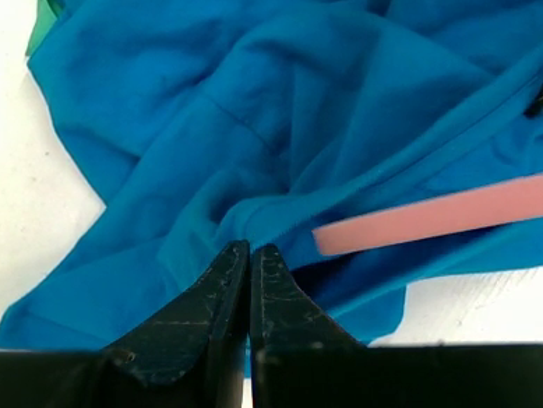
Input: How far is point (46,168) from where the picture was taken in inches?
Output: 11.4 inches.
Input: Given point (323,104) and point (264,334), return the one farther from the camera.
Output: Point (323,104).
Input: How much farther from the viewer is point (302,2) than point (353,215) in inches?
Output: 1.5 inches.
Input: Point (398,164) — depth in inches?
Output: 7.3 inches.
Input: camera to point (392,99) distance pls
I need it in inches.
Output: 7.8 inches.
